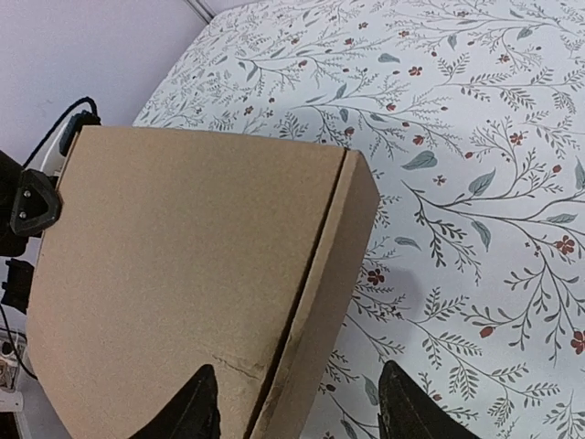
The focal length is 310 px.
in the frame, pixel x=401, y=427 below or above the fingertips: below
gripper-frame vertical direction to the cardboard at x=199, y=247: up
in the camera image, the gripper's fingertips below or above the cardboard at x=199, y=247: below
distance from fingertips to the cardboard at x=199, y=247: 70 millimeters
